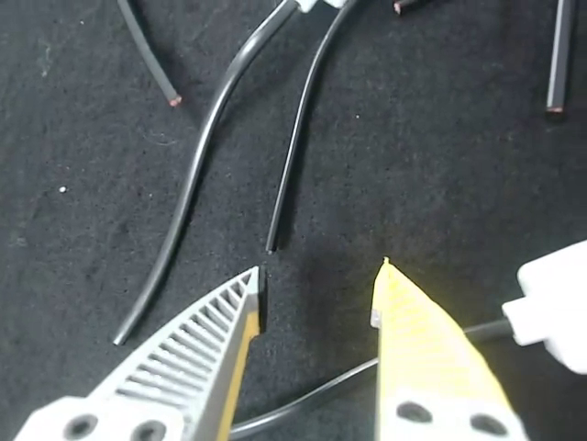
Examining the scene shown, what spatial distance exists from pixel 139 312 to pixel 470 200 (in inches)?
4.45

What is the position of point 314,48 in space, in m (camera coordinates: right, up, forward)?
(0.010, 0.053, 0.134)

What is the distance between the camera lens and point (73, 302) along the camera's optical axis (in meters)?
0.151

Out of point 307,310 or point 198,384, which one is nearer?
point 198,384

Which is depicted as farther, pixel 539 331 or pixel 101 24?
pixel 101 24

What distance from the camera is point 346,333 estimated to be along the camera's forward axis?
5.13 inches

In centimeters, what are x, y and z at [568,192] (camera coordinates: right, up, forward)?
(8.1, 0.6, 11.9)

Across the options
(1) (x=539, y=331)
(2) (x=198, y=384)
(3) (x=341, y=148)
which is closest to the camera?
(2) (x=198, y=384)

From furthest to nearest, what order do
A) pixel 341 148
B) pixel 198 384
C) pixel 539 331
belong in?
pixel 341 148
pixel 539 331
pixel 198 384

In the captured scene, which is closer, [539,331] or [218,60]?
[539,331]

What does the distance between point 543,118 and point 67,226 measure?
15.9 centimetres

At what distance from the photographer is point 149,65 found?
0.138 metres

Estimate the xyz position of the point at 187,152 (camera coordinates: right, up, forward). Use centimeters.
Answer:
(-3.3, 2.1, 14.3)

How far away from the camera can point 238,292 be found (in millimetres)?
114

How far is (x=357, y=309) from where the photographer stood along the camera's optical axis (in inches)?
5.11

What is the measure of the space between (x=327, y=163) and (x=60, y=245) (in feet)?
0.330

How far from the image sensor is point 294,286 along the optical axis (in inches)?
5.28

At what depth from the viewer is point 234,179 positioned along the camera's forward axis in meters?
0.139

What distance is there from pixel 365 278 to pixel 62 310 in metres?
0.108

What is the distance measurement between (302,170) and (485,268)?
0.062 meters

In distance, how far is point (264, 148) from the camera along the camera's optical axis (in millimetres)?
137

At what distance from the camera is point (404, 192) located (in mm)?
128
